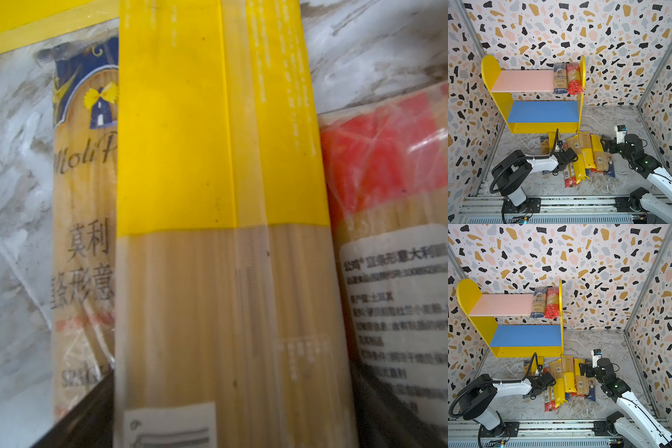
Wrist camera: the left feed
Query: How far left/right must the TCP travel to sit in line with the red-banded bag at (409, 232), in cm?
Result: right by 6 centimetres
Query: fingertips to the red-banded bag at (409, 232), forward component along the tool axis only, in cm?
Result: 1 centimetre
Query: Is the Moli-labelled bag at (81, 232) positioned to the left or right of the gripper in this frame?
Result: left
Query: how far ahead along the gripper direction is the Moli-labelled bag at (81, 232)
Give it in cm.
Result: 3 centimetres
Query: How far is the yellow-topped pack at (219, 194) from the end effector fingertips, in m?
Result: 0.06 metres
